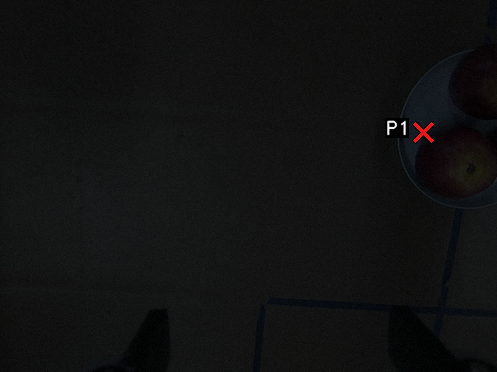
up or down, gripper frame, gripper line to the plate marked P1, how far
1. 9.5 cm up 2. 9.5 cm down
1
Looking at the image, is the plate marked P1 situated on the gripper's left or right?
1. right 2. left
1
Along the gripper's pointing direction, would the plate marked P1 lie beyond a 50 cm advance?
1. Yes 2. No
2
